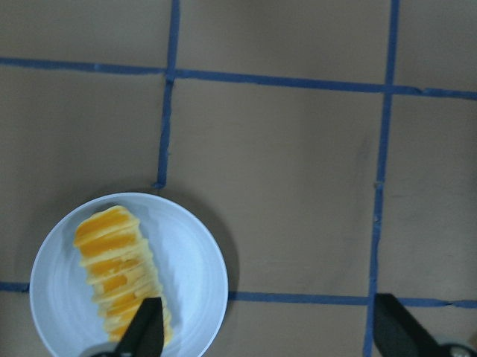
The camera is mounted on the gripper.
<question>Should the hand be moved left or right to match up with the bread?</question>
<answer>left</answer>
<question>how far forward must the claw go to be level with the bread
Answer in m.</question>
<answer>0.170</answer>
